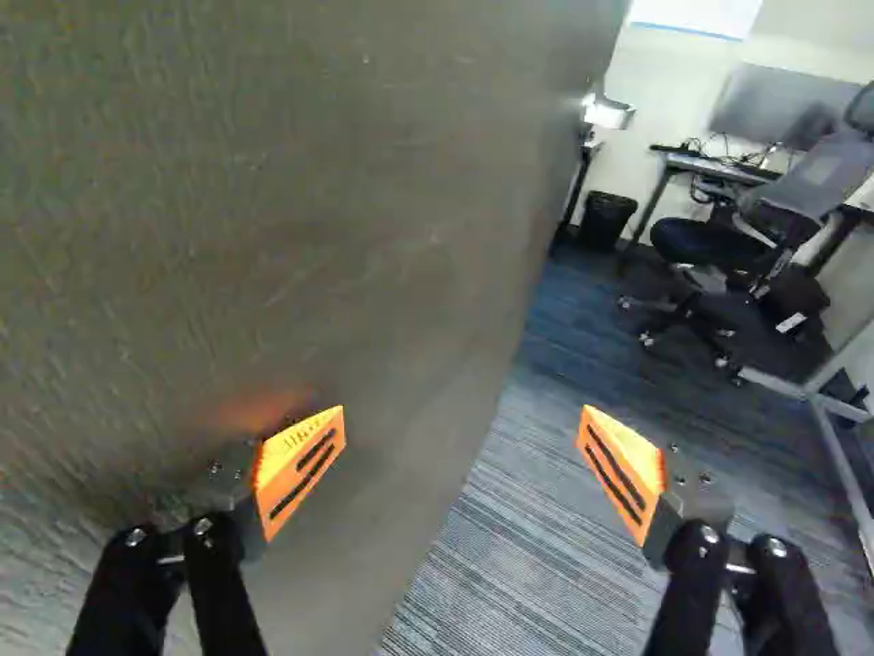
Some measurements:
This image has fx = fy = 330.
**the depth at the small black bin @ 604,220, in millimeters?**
~2519 millimeters

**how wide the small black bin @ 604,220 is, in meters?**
~0.325 meters

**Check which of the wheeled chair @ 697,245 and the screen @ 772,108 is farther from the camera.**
the screen

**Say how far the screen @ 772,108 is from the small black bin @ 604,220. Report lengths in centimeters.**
~107.6 centimeters

